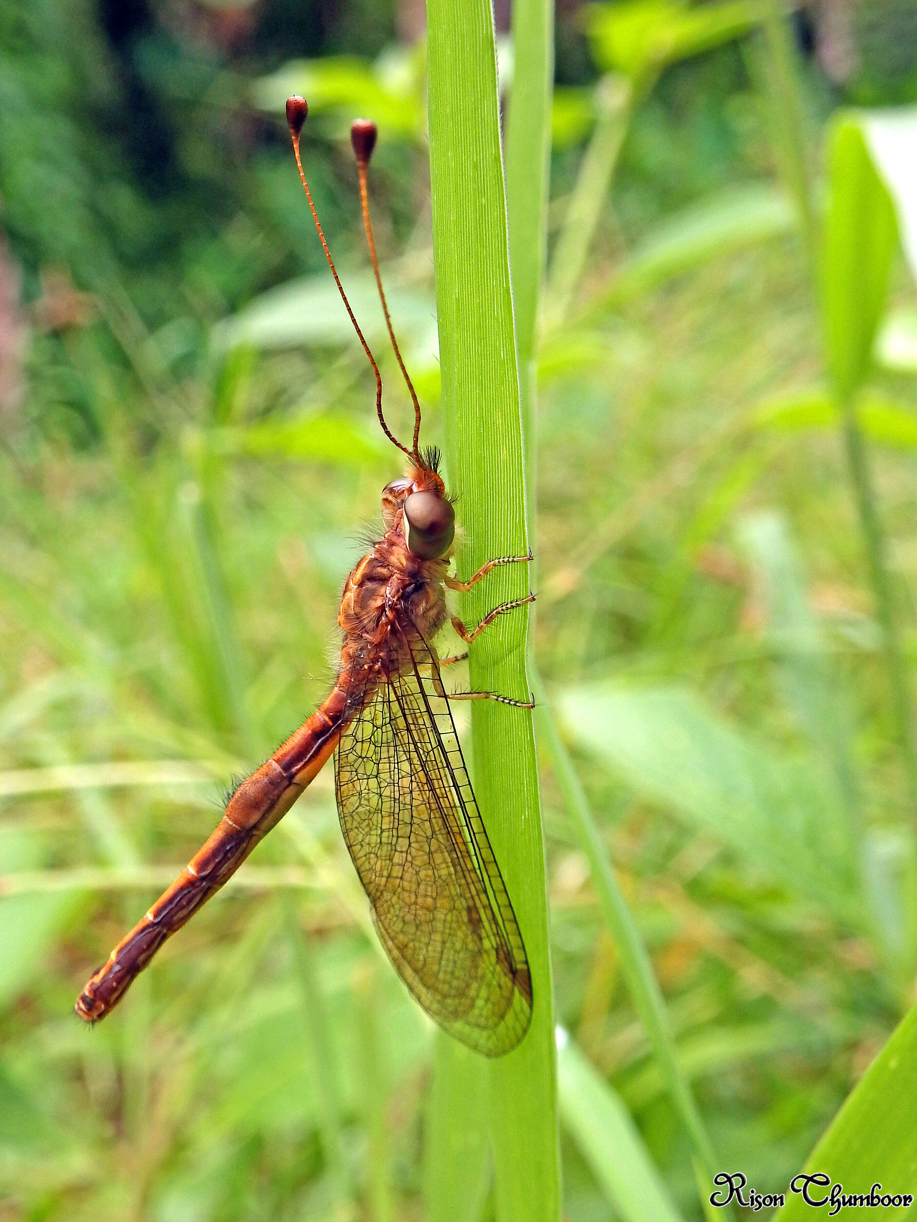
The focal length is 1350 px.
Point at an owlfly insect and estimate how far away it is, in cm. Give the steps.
Position in the image: (384, 764)
Edges: (369, 126), (428, 1013)
Apparent span = √((428 − 369)² + (1013 − 126)²) = 889 px
Actual span ≈ 4.6 cm
Depth = focal length × actual span / apparent span = 1350 × 4.6 / 889 = 7.0 cm
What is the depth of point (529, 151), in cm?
5.5
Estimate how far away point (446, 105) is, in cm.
4.9
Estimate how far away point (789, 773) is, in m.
0.09
